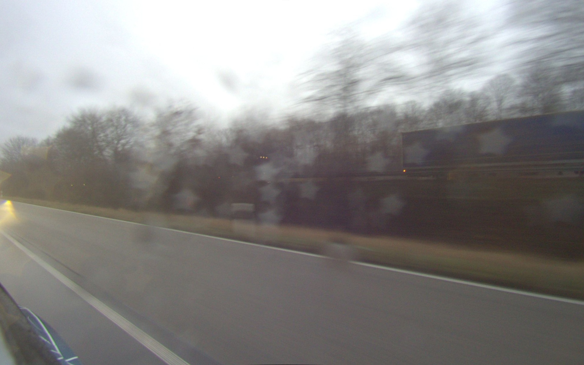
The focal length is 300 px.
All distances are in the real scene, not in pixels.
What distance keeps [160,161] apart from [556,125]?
78.6 feet

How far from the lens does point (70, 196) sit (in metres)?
34.2

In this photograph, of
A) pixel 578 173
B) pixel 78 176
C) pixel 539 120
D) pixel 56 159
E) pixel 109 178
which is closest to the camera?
pixel 578 173

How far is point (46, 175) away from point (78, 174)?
12.0 m

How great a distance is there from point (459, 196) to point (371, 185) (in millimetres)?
2890

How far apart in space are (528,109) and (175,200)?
17.7 m

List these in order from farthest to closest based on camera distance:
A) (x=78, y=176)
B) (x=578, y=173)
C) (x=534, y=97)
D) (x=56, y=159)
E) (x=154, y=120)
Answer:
(x=56, y=159)
(x=78, y=176)
(x=154, y=120)
(x=534, y=97)
(x=578, y=173)

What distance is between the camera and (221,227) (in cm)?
1103

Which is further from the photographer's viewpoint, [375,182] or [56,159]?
[56,159]

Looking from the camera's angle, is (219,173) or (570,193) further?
(219,173)

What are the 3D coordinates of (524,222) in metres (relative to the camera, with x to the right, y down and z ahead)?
(6.26, 1.05, 8.00)

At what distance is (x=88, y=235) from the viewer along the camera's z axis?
9.62m

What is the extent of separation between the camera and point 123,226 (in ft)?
38.8

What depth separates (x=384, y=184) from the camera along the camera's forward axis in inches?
441

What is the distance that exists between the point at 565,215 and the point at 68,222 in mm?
17697

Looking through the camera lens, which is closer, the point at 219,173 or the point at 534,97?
the point at 534,97

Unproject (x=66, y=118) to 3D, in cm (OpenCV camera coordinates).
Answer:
(-2838, -782, 3897)

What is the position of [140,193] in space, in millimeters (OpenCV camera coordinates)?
(-10833, 872, 22399)

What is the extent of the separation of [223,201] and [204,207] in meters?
1.59

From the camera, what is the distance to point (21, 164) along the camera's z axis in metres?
52.9

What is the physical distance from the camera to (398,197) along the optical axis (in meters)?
11.2

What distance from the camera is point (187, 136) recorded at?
837 inches

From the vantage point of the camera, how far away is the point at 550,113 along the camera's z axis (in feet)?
30.4
